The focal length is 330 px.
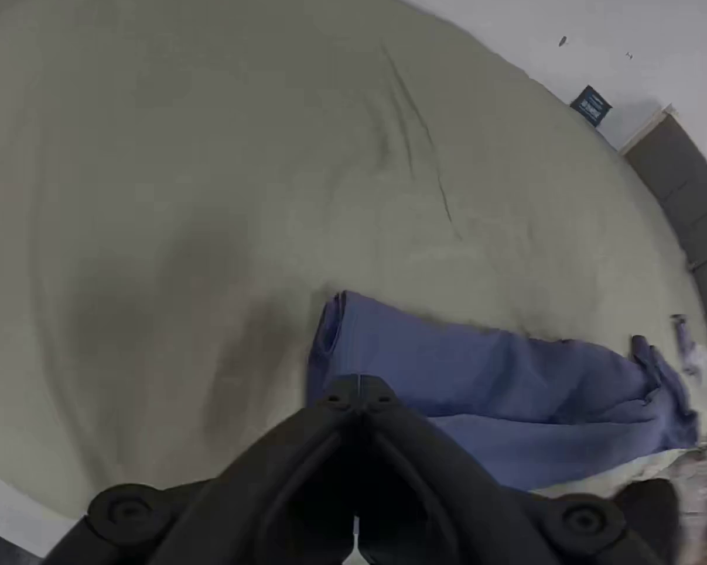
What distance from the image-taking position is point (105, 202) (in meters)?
0.169

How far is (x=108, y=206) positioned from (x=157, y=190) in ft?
0.113

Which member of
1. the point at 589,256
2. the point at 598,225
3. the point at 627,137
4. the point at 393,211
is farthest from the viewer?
the point at 627,137

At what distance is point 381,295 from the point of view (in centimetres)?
23.1

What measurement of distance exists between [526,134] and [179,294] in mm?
600

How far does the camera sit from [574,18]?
2.272 feet

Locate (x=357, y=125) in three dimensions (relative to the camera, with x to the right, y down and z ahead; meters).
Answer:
(0.004, -0.151, 0.296)

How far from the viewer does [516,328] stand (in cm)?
28.0

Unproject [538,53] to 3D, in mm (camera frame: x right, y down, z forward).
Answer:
(647, -776, 842)

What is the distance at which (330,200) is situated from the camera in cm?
24.4

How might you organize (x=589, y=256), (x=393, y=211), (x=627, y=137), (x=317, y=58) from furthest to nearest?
(x=627, y=137) → (x=589, y=256) → (x=317, y=58) → (x=393, y=211)

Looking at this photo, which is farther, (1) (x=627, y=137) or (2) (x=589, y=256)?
(1) (x=627, y=137)

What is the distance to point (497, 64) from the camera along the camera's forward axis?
2.388 feet

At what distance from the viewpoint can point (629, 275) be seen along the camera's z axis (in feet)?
1.573

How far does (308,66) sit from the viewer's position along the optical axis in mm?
311

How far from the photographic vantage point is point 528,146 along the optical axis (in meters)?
0.481

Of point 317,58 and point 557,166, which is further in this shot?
point 557,166

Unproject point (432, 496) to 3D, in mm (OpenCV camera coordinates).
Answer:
(16, 46, 61)

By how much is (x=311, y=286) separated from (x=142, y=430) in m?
0.132

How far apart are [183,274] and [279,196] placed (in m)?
0.089

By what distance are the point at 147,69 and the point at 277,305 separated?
9.75 inches

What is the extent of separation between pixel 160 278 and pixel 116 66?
220mm

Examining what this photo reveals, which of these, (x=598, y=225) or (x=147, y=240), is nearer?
(x=147, y=240)
